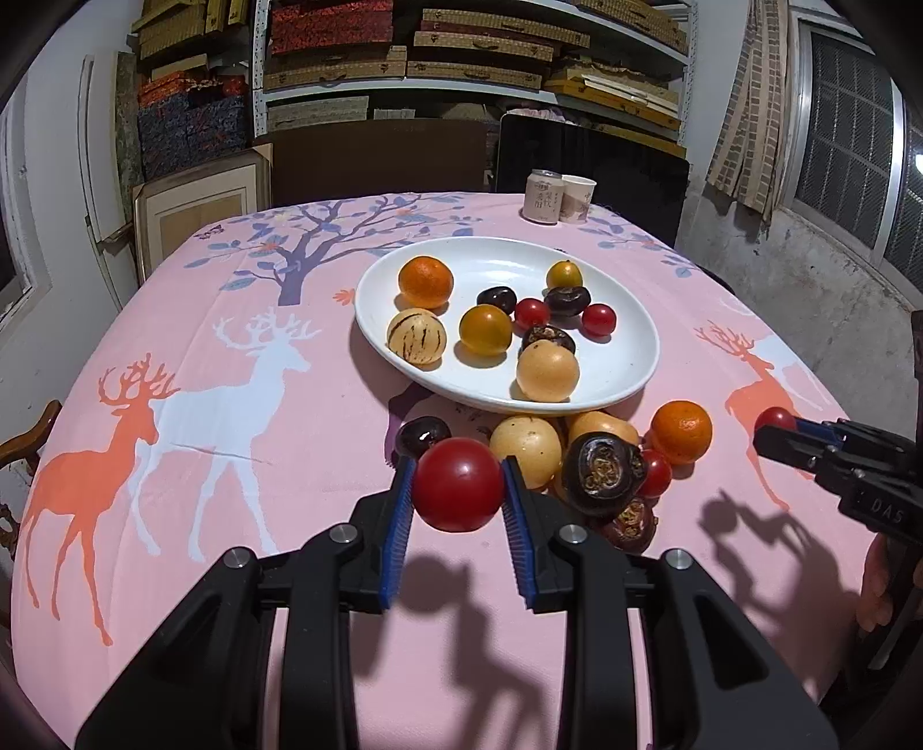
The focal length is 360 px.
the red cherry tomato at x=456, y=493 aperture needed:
3 cm
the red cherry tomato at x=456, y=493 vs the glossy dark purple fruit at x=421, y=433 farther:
the glossy dark purple fruit
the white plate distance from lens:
27 cm
